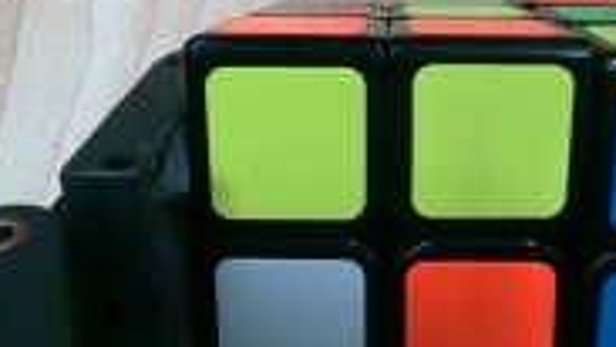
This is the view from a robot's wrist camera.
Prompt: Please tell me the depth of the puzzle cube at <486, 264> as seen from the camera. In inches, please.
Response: 3.0

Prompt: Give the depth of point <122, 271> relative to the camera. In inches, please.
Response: 3.1

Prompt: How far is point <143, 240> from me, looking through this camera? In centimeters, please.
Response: 7.7

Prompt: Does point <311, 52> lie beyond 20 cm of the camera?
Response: No

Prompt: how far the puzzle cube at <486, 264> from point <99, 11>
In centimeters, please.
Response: 12.0

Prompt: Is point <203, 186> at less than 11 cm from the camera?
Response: Yes

